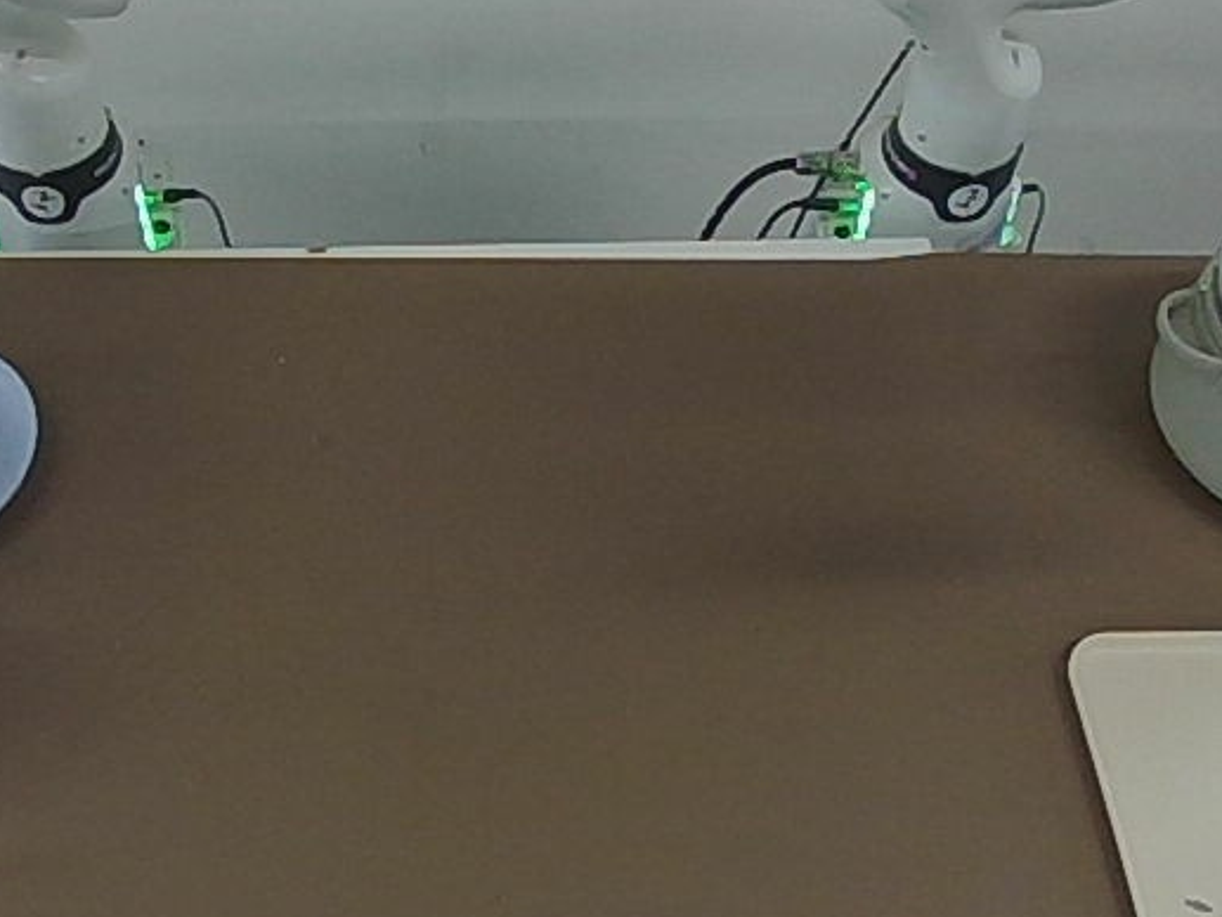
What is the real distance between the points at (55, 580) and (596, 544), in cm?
39.4
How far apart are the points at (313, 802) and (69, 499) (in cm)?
32.0
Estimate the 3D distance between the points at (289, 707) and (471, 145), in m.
1.142
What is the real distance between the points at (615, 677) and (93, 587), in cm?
38.1
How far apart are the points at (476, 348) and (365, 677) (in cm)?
31.6
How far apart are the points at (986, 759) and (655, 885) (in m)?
0.245
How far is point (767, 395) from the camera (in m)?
1.166
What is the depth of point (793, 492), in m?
1.107
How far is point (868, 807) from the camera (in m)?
0.956
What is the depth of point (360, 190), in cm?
197.3
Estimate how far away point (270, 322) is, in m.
1.204
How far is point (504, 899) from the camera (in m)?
0.916
